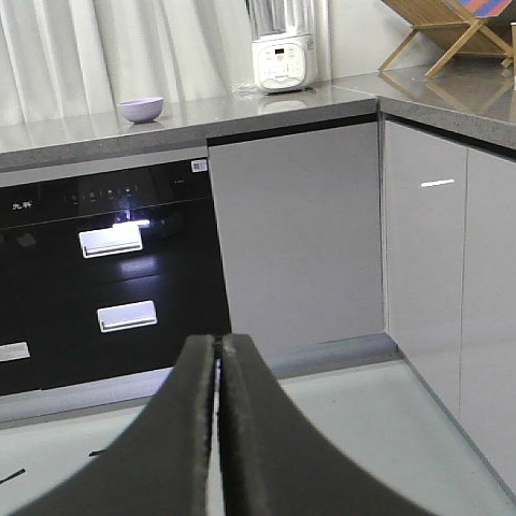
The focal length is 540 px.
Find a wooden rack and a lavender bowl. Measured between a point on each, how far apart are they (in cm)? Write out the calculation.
Wooden rack: pixel (441, 32), depth ~ 172.8 cm
Lavender bowl: pixel (142, 110), depth ~ 148.0 cm
Offset across the image ~ 96.8 cm
Depth offset = 172.8 - 148.0 = 24.8 cm
Distance = sqrt(offset across the image**2 + depth offset**2) = sqrt(96.8**2 + 24.8**2) = 99.9 cm
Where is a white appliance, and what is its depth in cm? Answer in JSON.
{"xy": [285, 58], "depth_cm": 168.3}
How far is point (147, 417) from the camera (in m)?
0.084
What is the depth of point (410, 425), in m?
1.420
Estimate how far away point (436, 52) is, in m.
1.961
